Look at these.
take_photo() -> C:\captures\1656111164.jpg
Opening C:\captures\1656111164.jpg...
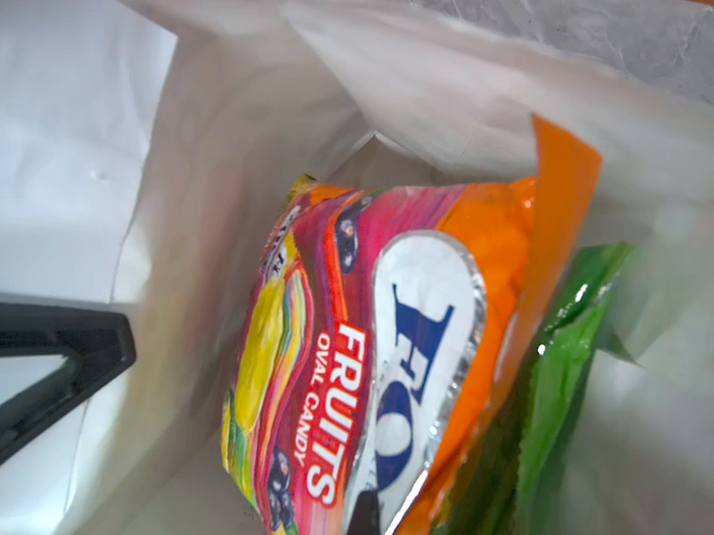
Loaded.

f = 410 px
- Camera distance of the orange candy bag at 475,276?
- 9.1 cm
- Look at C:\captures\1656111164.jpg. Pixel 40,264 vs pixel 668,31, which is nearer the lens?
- pixel 40,264
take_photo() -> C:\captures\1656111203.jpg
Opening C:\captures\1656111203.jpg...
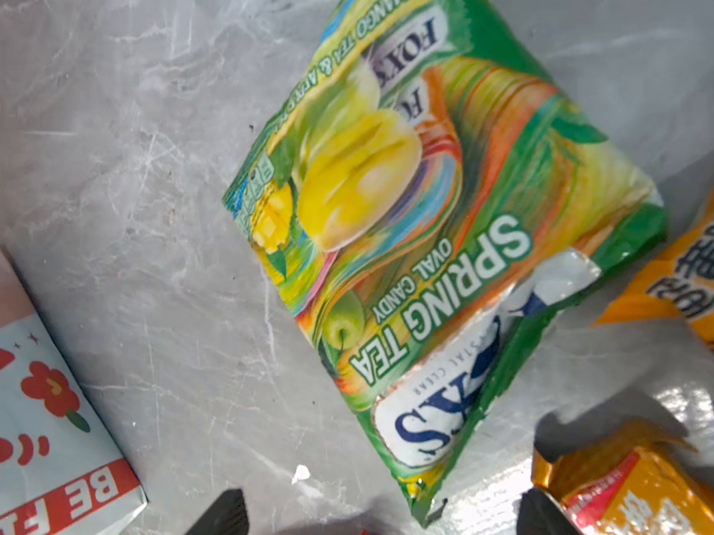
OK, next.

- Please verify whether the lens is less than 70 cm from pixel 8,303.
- yes
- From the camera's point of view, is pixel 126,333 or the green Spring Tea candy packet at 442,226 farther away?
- pixel 126,333
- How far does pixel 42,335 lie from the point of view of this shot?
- 27.8 cm
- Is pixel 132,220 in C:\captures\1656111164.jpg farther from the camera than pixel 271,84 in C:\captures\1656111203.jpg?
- no
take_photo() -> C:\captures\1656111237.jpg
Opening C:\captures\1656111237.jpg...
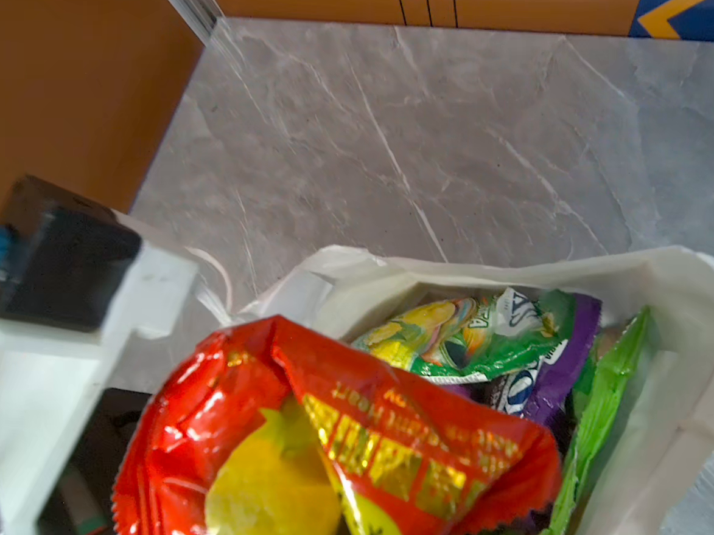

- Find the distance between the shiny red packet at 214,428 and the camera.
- 8.4 cm
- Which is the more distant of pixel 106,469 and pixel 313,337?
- pixel 106,469
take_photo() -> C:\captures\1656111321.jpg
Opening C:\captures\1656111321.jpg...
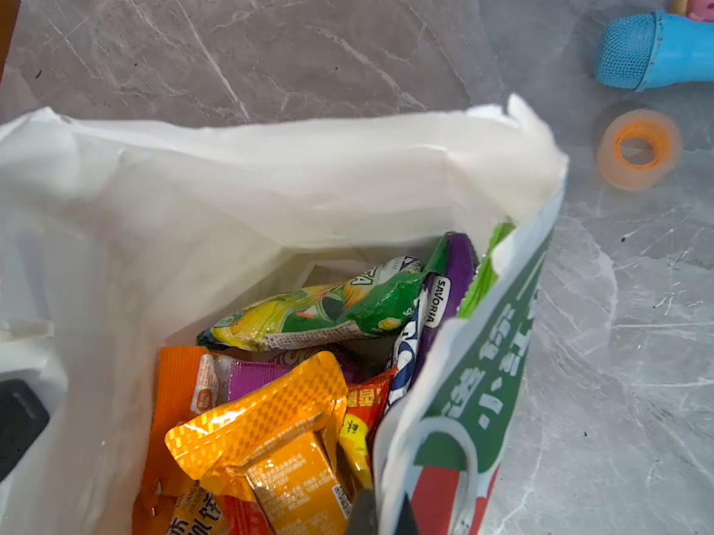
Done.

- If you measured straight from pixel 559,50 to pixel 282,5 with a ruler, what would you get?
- 28.3 cm
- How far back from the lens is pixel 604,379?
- 28.3 cm
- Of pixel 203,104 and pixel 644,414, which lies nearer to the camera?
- pixel 644,414
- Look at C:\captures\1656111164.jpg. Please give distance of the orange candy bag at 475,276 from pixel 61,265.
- 10.2 cm
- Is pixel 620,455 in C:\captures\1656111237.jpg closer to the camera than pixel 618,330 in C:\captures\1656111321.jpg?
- yes
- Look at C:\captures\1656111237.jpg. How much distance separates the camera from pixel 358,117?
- 52.8 cm
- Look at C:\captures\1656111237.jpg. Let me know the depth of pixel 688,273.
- 14.1 cm
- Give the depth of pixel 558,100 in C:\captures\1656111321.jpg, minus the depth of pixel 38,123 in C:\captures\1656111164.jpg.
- 23.5 cm
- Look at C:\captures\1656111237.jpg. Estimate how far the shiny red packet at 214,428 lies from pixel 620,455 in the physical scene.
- 16.2 cm
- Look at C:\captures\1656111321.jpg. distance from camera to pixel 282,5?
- 44.3 cm
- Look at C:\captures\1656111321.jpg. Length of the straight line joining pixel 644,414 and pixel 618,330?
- 5.6 cm
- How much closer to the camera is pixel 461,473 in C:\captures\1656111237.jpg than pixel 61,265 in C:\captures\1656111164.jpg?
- 3.7 cm
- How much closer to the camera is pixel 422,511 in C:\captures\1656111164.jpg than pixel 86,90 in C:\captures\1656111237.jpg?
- 48.7 cm
